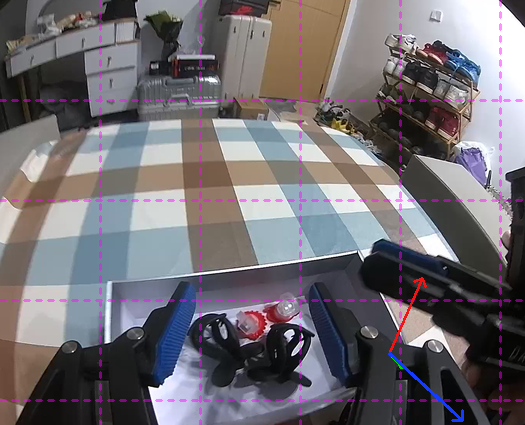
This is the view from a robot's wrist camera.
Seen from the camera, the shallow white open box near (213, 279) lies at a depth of 5.7 inches.
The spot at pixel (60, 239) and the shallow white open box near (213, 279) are 7.9 inches apart.
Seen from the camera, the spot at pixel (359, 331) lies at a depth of 2.9 inches.
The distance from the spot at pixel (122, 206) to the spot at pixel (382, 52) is 86.6 inches.
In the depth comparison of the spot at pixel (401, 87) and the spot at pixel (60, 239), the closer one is the spot at pixel (60, 239).
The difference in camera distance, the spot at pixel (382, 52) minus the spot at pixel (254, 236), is 48.6 inches.
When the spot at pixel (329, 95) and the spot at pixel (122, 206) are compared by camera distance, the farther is the spot at pixel (329, 95).
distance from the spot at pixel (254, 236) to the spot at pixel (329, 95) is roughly 97.1 inches
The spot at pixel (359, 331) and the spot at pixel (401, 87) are 73.2 inches apart.
